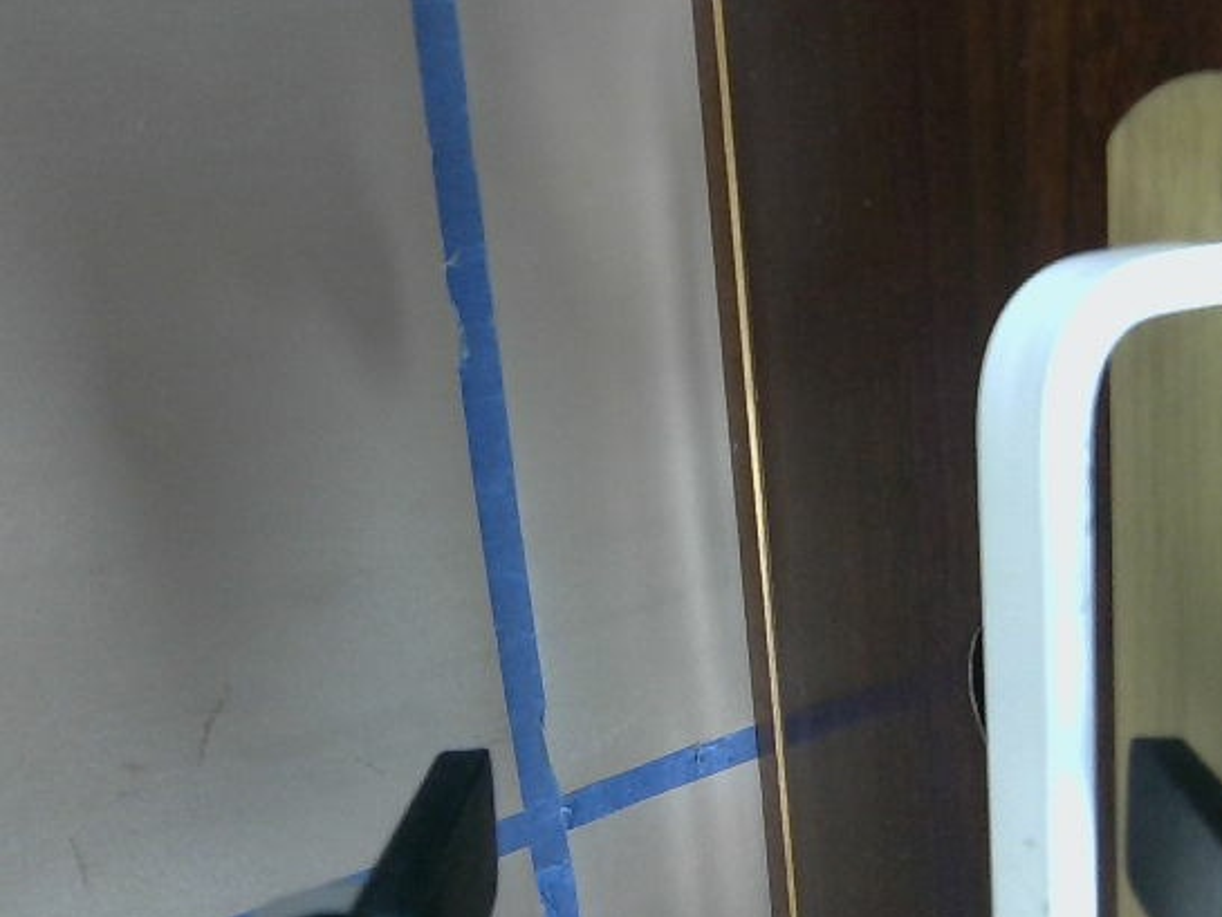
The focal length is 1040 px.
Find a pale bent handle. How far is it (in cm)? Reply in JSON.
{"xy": [1043, 593], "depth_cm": 12.4}
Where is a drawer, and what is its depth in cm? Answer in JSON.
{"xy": [900, 301], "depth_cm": 20.5}
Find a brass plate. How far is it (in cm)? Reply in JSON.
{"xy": [1209, 436], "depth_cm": 13.5}
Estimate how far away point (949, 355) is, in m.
0.194
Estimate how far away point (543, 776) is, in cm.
27.2
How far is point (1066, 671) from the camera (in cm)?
12.6
